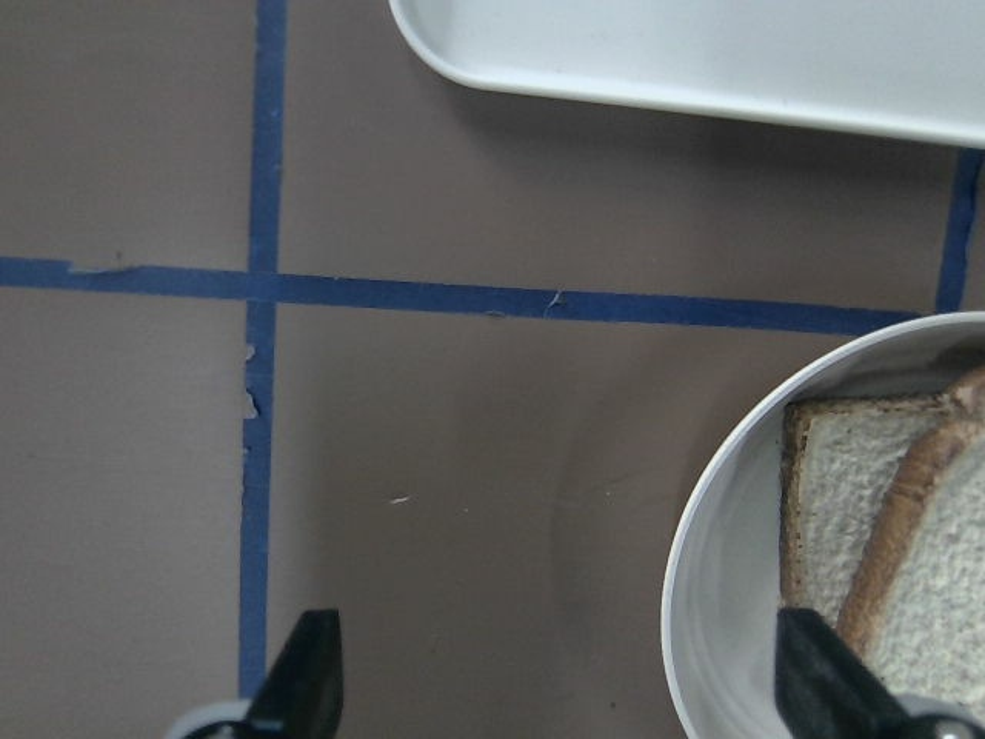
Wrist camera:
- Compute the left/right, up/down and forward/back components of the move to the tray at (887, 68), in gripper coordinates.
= Right by 0.097 meters, up by 0.138 meters, forward by 0.053 meters.
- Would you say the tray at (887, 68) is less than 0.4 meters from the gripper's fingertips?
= Yes.
